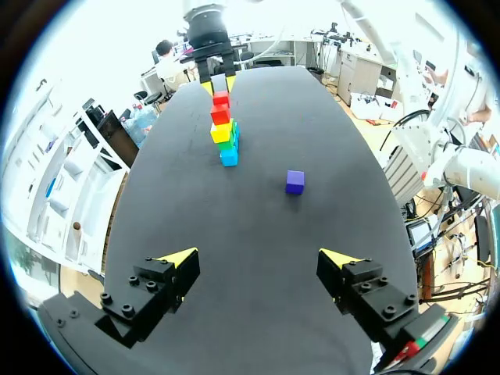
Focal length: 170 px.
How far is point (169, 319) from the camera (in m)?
0.190
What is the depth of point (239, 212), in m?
0.290
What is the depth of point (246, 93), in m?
0.529
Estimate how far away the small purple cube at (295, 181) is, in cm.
30.1
